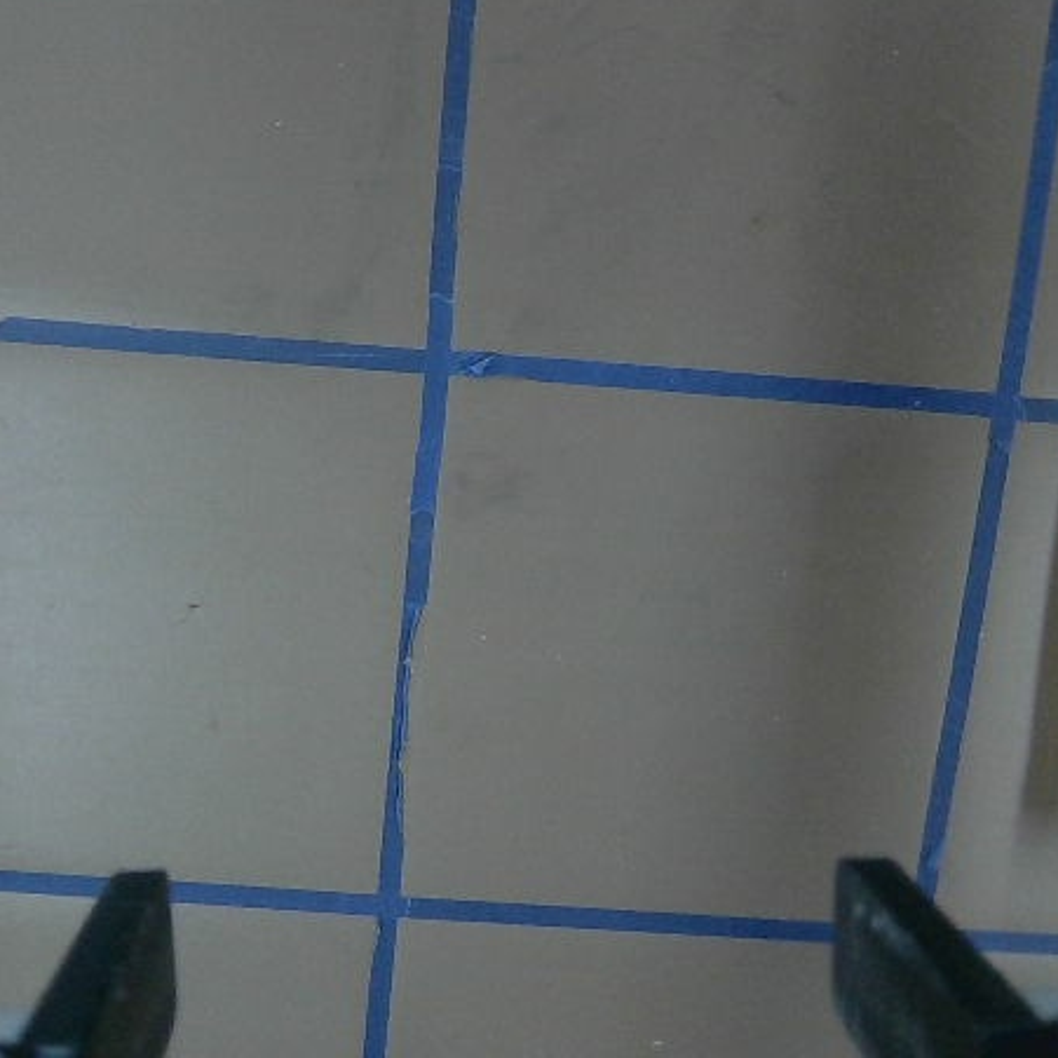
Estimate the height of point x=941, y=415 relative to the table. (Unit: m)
Approximately 0.000 m
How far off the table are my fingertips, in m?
Approximately 0.296 m
